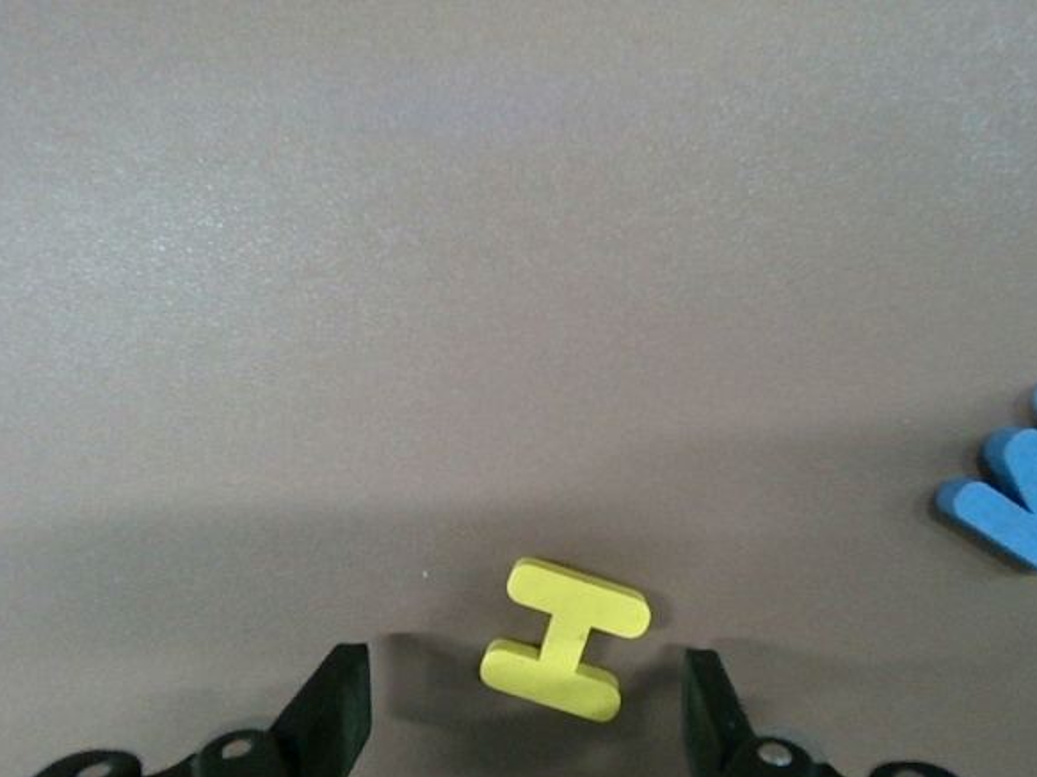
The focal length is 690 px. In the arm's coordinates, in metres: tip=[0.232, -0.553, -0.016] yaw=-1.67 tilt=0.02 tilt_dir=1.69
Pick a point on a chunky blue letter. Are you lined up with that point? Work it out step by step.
Chunky blue letter: pixel (1032, 520)
Spot straight below the gripper: (526, 694)
Offset right in the picture ~ 0.109 m
Offset up in the picture ~ 0.044 m
Picture right, in the arm's axes = (cos(yaw), sin(yaw)) = (cos(-1.67), sin(-1.67)) = (-0.099, -0.995)
Picture up, in the arm's axes = (-sin(yaw), cos(yaw)) = (0.995, -0.099)
Move = offset right * picture right + offset up * picture up = 0.109 * (-0.099, -0.995) + 0.044 * (0.995, -0.099) = (0.033, -0.113) m
Goal = tip + move = (0.232, -0.553) + (0.033, -0.113) = (0.265, -0.666) m
Distance to move = sqrt(0.033**2 + (-0.113)**2) = 0.118 m
Lined up (within 0.02 m)? 0.118 >= 0.02, so no
